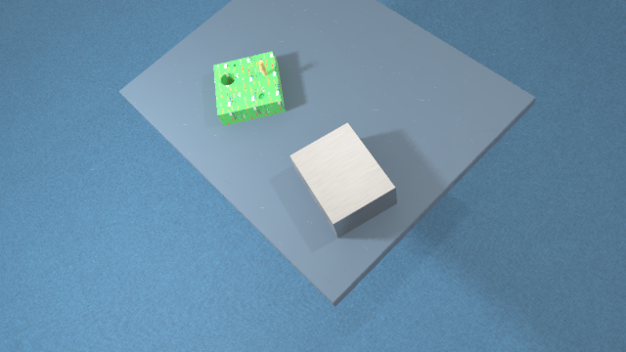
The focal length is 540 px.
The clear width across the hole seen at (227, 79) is 3.7 cm.
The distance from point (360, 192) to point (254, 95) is 37.0 cm.
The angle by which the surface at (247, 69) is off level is 0 degrees.
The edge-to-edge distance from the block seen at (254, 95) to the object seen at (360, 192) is 15.8 cm.
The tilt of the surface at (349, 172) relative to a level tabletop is 0 degrees.
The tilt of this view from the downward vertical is 29 degrees.
